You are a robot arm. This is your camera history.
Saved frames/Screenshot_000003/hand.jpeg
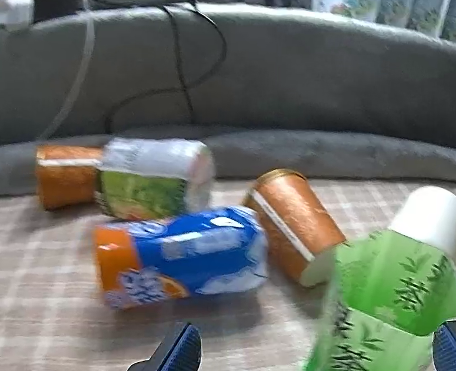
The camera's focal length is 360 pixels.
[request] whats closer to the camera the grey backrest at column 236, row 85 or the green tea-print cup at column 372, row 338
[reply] the green tea-print cup
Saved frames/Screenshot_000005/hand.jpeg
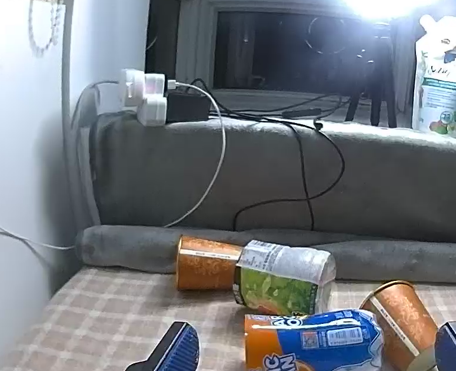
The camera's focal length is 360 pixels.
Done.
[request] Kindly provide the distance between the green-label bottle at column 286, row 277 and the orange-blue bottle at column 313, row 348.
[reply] 9.3 centimeters
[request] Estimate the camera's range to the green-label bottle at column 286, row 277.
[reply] 35.6 centimeters
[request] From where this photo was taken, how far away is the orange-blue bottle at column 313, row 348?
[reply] 27.3 centimeters
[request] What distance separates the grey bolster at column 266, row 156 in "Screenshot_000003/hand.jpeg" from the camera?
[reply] 43.0 centimeters
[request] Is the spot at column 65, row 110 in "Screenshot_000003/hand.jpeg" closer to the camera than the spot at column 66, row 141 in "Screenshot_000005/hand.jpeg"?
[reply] yes
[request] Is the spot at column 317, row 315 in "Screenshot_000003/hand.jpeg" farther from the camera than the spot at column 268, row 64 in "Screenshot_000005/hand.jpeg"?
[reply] no
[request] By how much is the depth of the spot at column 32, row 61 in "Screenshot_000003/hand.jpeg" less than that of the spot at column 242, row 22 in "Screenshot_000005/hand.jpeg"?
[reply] 79.2 centimeters
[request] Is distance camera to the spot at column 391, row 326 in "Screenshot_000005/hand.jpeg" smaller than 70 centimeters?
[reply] yes
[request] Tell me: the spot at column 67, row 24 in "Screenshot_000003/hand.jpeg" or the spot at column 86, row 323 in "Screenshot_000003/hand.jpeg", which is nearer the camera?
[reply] the spot at column 86, row 323 in "Screenshot_000003/hand.jpeg"
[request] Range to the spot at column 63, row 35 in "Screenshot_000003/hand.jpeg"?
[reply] 38.0 centimeters
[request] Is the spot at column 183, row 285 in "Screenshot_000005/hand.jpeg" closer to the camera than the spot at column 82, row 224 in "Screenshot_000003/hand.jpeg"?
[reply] no
